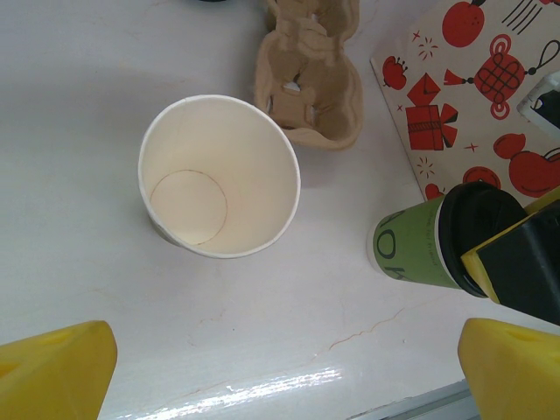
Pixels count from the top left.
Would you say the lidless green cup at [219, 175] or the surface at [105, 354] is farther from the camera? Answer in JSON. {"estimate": "lidless green cup at [219, 175]"}
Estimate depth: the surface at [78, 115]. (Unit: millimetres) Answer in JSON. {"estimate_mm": 255}
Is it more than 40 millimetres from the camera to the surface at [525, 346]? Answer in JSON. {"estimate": true}
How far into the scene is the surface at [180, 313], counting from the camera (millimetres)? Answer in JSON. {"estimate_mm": 262}
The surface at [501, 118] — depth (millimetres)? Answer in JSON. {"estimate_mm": 286}
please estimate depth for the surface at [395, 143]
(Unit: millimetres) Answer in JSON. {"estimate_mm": 385}
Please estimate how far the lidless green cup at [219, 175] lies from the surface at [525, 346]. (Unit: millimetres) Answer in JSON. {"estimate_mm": 232}
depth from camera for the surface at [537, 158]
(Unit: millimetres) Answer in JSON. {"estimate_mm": 275}
